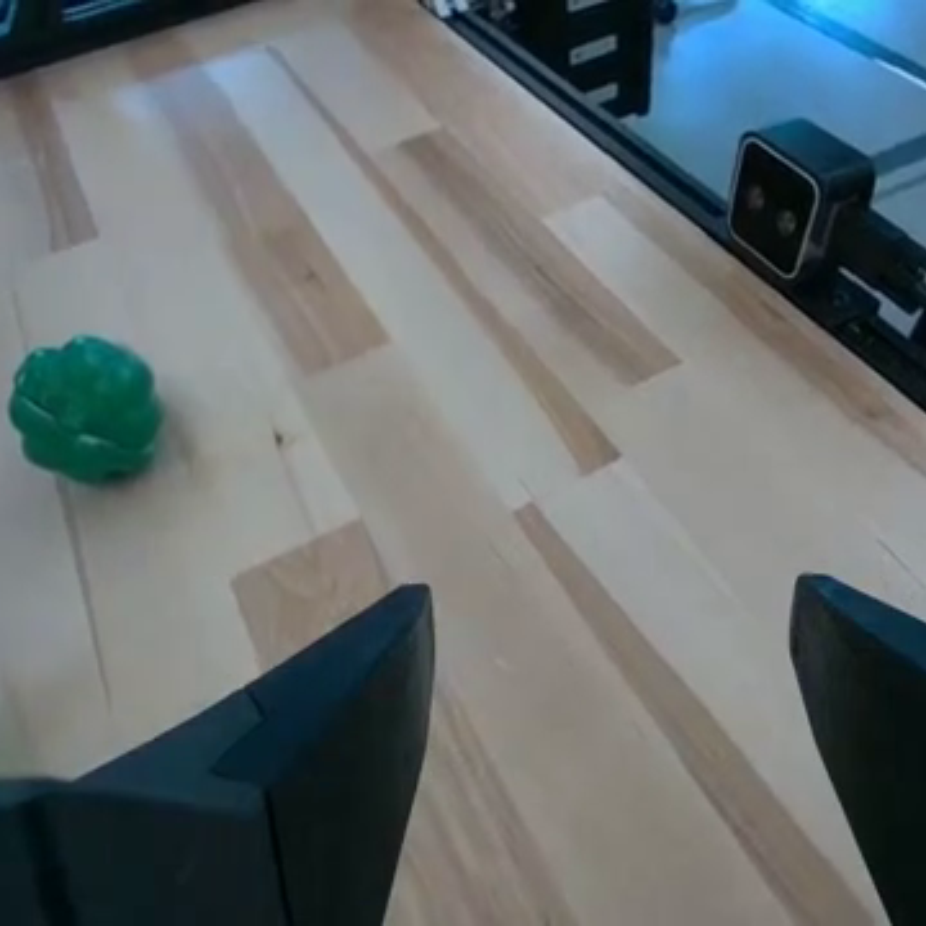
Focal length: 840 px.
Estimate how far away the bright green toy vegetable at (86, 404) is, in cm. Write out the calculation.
True span ≈ 4.8 cm
Edges: (71, 476), (101, 340)
Apparent span = √((101 − 71)² + (476 − 340)²) = 139 px
Depth = focal length × true span / apparent span = 840 × 4.8 / 139 = 29.0 cm
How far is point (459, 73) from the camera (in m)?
0.48
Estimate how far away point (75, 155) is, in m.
0.46
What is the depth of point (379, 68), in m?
0.49
